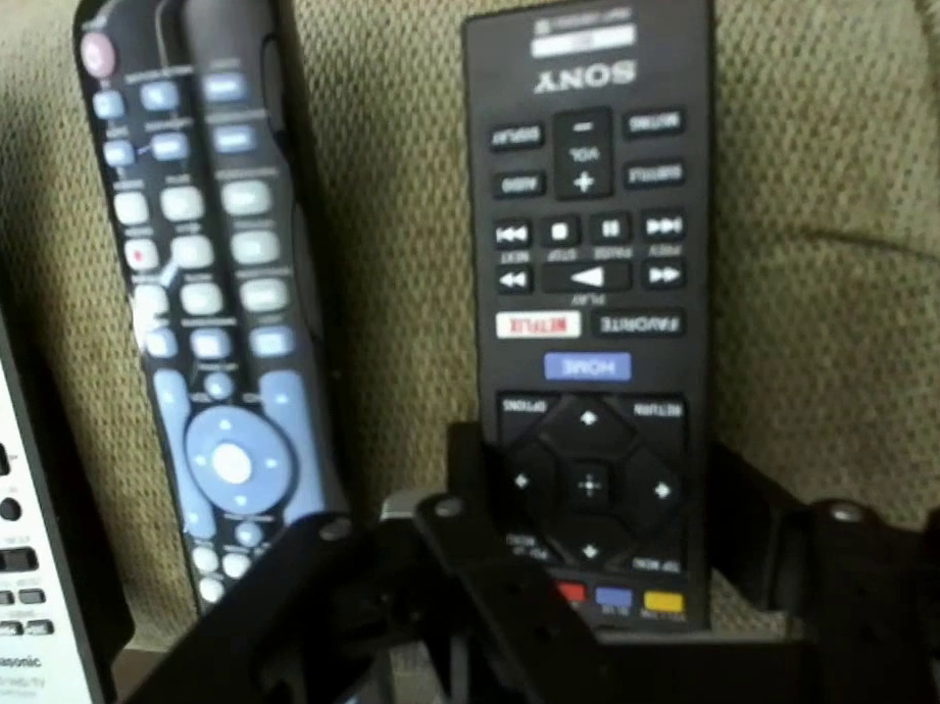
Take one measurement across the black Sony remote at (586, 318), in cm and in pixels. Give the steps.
Physical size ≈ 4.3 cm
Edges: (475, 318), (709, 318)
Apparent size = 709 - 475 = 234 px
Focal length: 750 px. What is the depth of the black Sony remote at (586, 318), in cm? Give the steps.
Depth = focal length · physical size / apparent size = 750 · 4.3 / 234 = 13.8 cm
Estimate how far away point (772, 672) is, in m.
0.090
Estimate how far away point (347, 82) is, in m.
0.176
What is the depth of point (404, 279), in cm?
17.4
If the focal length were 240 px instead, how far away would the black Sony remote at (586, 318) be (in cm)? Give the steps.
Depth = focal length · physical size / apparent size = 240 · 4.3 / 234 = 4.4 cm
